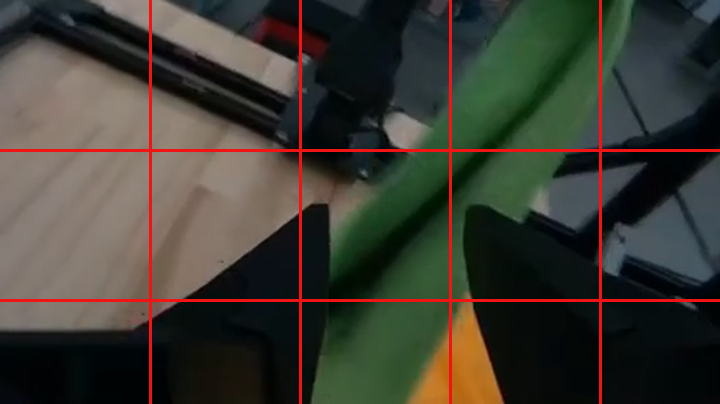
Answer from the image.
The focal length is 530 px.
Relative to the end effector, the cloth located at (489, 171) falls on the right.
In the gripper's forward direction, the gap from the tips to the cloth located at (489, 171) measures 31 millimetres.
